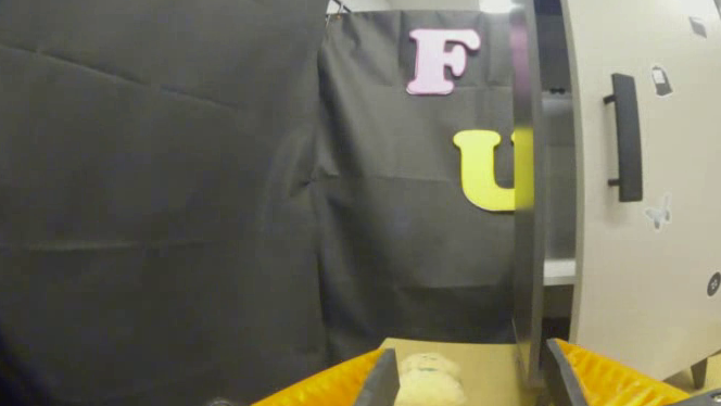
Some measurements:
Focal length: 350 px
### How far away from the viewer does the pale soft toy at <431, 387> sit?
571 mm.

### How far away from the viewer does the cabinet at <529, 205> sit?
499 mm.

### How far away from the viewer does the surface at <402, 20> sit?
1380 mm.

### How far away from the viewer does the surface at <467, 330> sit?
1119 mm.

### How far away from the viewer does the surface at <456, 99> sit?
1244 mm.

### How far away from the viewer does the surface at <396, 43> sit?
1349 mm.

